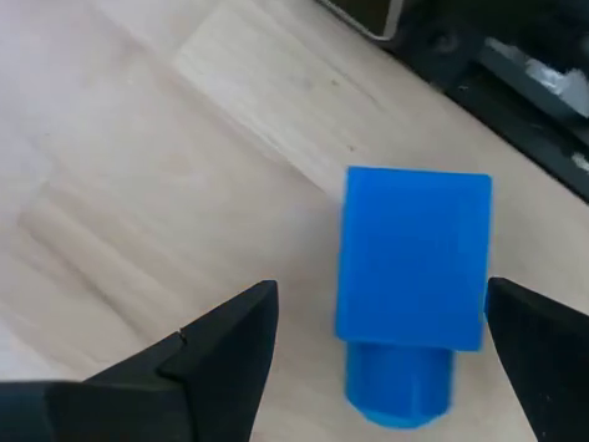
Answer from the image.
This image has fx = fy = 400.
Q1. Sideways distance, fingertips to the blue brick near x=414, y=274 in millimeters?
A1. Right: 5mm.

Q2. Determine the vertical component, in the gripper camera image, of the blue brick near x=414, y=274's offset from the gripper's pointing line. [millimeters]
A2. Up: 15mm.

